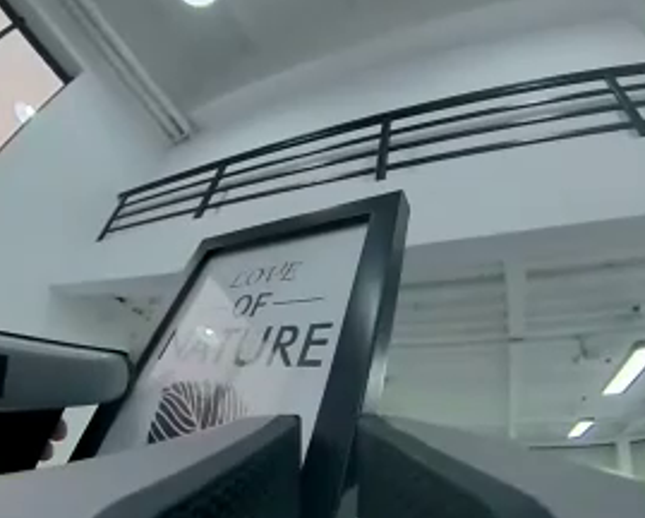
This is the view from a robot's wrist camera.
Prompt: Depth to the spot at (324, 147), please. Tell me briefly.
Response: Its depth is about 9.0 feet.

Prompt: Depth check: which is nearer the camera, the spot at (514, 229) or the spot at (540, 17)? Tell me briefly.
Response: The spot at (514, 229), by the look of it.

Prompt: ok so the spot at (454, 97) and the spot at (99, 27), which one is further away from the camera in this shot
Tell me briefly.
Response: The spot at (99, 27), by depth.

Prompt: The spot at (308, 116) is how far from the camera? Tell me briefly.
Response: That's 10.8 feet.

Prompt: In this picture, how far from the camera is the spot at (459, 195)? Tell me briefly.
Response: That's 5.9 feet.

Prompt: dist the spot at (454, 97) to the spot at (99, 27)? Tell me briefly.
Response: 12.5 feet

